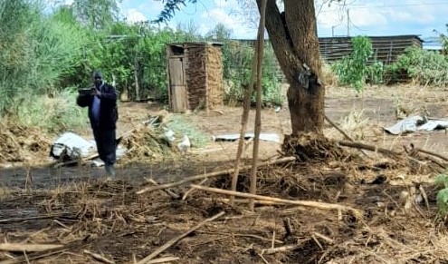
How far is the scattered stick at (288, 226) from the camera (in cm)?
440.6
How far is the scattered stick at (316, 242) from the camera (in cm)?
418.8
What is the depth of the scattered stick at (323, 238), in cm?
422.1
